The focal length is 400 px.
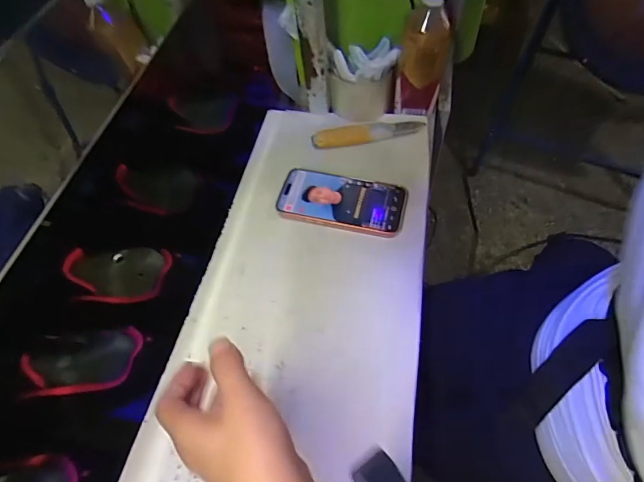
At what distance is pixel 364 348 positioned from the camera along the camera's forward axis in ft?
1.480

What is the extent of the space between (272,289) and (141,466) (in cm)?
22.1

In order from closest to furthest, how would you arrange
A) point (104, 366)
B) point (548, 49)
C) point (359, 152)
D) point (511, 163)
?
1. point (104, 366)
2. point (359, 152)
3. point (511, 163)
4. point (548, 49)

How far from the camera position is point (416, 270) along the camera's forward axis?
1.629ft

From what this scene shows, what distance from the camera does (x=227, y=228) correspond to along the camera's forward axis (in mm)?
539

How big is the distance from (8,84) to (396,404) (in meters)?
0.609

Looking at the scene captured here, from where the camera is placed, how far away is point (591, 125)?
1.712m

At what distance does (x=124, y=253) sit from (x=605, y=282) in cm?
54.5

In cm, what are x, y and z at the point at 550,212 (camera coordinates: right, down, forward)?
(88.6, -11.1, 155.7)

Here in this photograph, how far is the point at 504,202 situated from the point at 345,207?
1.291 m

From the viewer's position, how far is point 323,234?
1.709ft

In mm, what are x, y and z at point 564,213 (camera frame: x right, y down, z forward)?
(935, -108, 1546)

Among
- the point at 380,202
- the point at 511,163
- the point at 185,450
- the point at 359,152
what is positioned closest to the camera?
the point at 185,450

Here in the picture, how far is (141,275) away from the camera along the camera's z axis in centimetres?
49.7

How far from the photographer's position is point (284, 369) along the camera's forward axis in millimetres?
433

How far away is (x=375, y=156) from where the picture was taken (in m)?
0.646

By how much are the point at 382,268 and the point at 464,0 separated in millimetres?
452

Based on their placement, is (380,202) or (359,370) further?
(380,202)

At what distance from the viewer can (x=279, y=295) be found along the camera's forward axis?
1.571 feet

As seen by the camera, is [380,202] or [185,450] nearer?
[185,450]

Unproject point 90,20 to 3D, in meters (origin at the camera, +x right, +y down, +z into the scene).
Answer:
(-0.351, -0.335, 0.609)

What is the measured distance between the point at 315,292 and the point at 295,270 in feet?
0.127

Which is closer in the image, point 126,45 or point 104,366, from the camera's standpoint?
point 104,366
